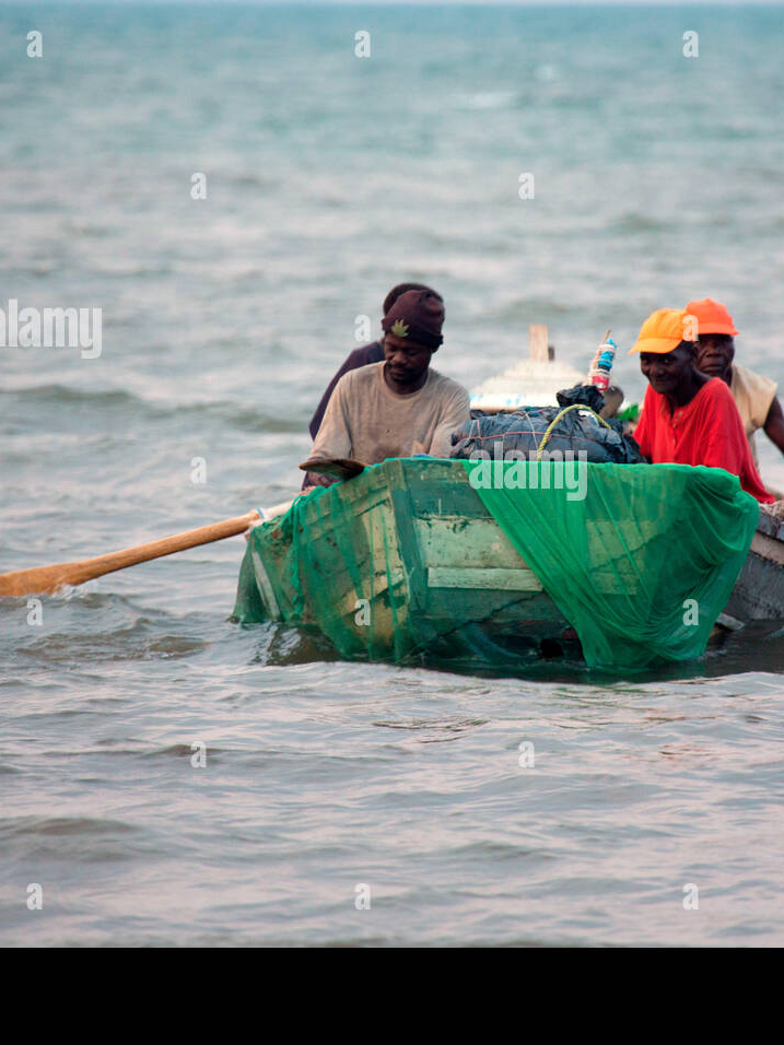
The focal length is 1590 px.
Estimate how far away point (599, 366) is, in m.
7.30
